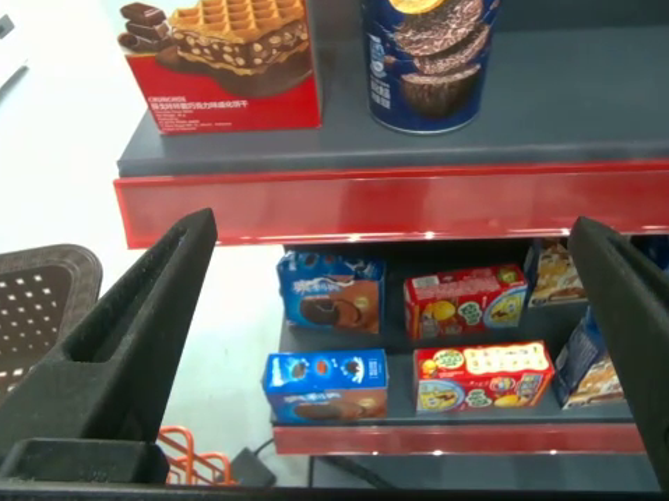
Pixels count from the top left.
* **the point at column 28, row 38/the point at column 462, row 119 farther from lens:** The point at column 28, row 38
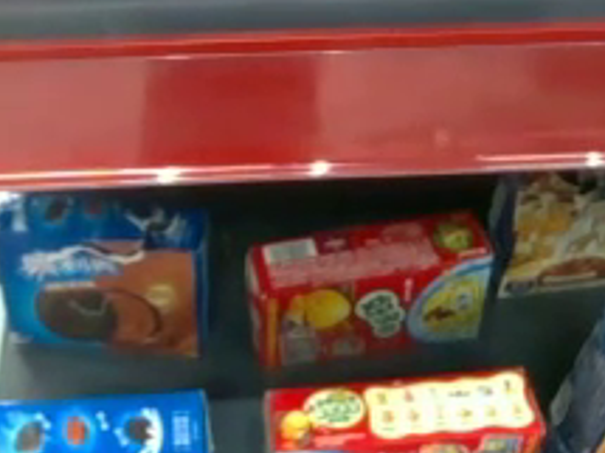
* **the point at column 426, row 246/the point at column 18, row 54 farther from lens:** The point at column 426, row 246
